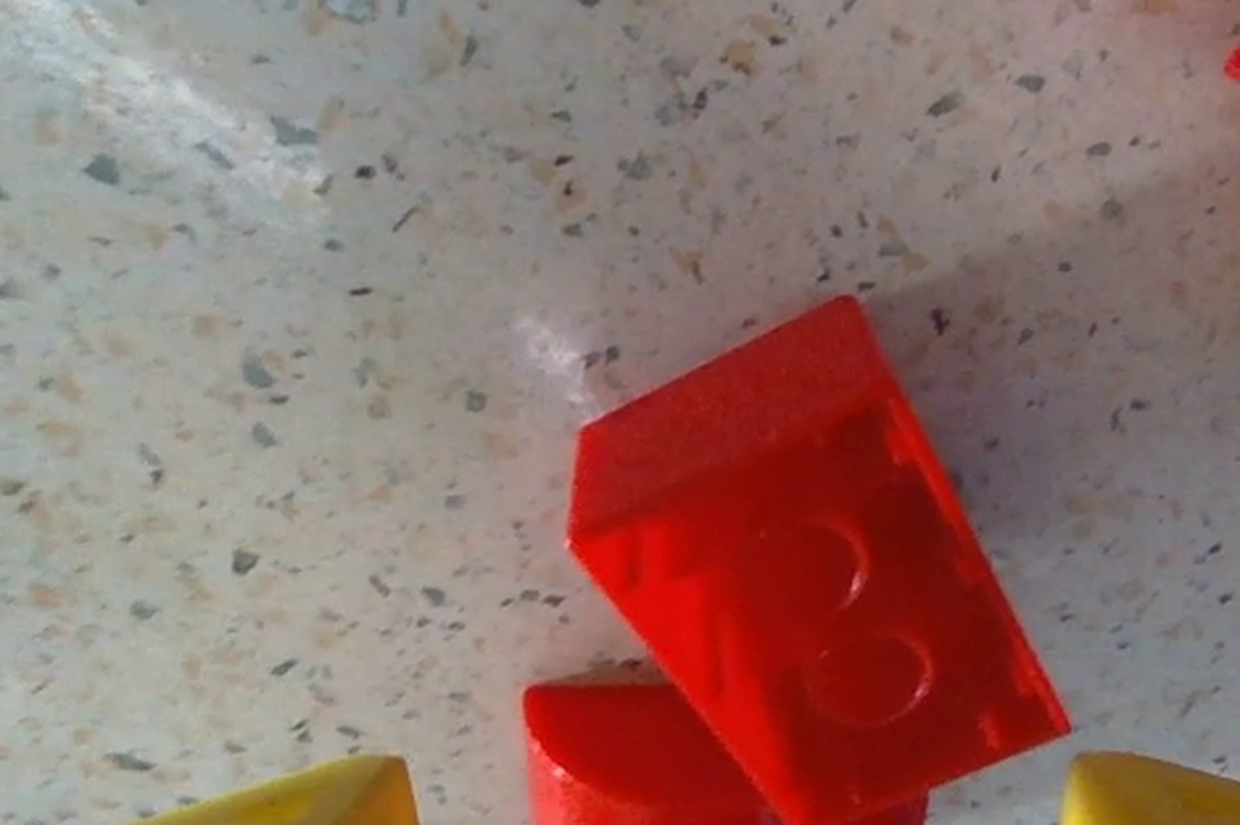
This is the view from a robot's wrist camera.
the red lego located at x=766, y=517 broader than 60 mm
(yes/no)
No
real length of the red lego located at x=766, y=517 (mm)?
50
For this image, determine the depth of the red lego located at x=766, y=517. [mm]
94
